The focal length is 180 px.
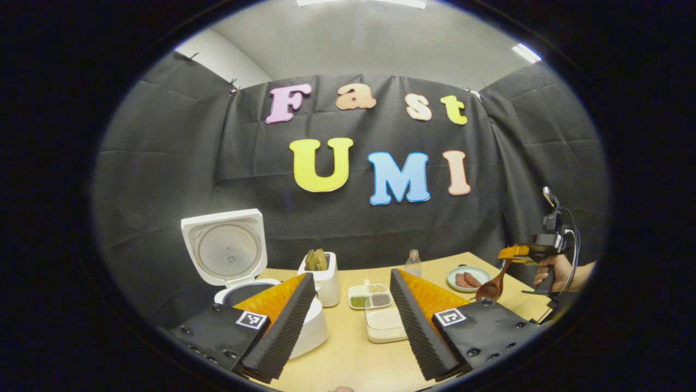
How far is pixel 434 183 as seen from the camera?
938 mm

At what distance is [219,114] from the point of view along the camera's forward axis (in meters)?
0.808

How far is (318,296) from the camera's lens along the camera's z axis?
0.535 meters

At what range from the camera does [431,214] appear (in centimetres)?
95.1

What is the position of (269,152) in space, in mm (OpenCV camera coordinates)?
(-472, -314, 911)

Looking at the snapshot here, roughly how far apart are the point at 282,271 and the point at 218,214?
0.663 m

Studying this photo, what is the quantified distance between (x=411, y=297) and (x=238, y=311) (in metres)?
0.108

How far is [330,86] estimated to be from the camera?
0.919 meters

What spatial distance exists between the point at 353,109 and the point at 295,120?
35.9 centimetres

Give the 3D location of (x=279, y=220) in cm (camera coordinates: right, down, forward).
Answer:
(-40.6, 13.7, 93.0)

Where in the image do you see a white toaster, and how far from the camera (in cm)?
(325, 283), 53.8 cm

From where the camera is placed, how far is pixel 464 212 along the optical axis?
3.155 feet

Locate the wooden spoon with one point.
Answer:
(490, 289)

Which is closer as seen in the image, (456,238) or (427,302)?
(427,302)

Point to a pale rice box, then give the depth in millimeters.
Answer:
(383, 324), 410 millimeters

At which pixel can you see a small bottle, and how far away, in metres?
(413,264), 0.564 metres

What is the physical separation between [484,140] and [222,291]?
66.78 inches

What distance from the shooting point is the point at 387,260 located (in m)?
0.989

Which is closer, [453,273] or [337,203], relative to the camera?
[453,273]

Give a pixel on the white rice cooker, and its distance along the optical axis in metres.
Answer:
[308, 328], 0.278 metres

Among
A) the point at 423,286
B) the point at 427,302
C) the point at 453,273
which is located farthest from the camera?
the point at 453,273

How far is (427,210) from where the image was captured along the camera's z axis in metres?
0.949
